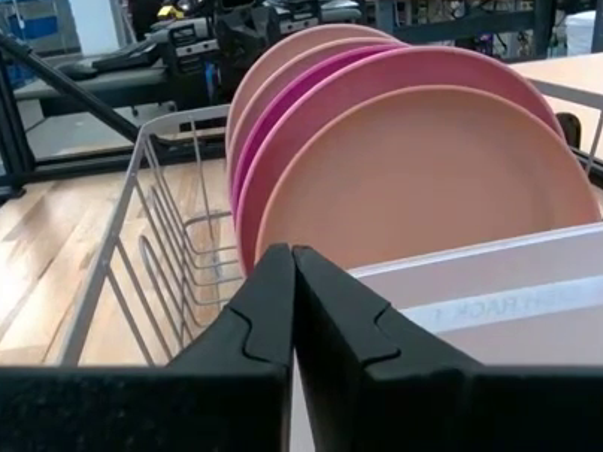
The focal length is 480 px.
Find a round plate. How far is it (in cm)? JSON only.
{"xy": [436, 170], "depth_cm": 26.1}
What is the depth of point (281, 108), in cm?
28.6
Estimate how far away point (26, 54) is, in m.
0.725
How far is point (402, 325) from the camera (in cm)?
6.9
